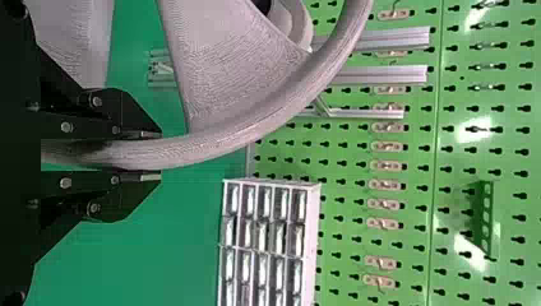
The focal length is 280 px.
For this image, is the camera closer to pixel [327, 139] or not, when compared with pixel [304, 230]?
No

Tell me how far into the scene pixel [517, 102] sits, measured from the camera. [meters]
0.626 m

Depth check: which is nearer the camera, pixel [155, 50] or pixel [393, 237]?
Pixel [155, 50]

